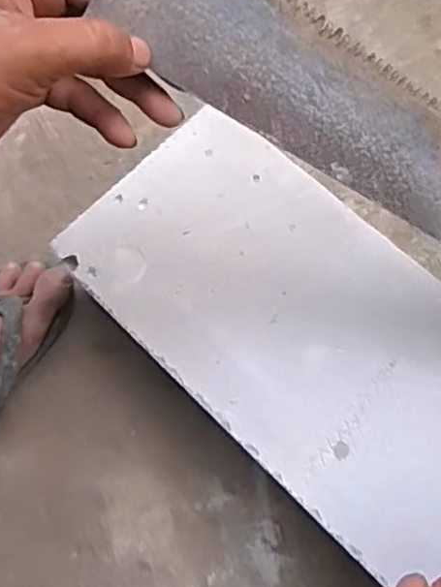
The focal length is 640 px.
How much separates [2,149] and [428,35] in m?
0.480

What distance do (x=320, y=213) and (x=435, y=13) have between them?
336 millimetres

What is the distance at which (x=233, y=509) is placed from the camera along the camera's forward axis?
576 millimetres

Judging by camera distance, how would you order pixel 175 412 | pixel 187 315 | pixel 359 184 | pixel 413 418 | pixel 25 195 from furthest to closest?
pixel 25 195
pixel 175 412
pixel 187 315
pixel 413 418
pixel 359 184

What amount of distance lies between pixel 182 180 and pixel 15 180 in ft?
0.715

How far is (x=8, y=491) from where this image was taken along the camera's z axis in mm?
616

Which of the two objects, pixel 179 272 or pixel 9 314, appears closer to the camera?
pixel 179 272

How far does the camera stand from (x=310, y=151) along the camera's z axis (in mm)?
334

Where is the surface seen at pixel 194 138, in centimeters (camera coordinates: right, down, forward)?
(-2.1, -14.1, 56.6)

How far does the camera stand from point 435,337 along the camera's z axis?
18.94 inches

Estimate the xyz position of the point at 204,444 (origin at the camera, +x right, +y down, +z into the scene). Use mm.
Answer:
(-9, 130, 594)

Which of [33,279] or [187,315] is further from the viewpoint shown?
[33,279]

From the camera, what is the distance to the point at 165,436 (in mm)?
599

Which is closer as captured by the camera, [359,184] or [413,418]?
[359,184]

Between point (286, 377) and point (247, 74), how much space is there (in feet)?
0.832

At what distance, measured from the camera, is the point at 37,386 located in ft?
2.085

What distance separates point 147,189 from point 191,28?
259 mm

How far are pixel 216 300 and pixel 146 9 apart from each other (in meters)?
0.267

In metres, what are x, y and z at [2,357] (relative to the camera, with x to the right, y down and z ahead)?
(-0.180, 0.050, 0.592)

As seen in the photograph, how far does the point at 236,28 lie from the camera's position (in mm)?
313

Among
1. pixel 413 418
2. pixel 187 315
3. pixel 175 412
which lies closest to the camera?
pixel 413 418

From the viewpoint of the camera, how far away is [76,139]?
26.70 inches

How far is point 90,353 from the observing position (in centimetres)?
63.4
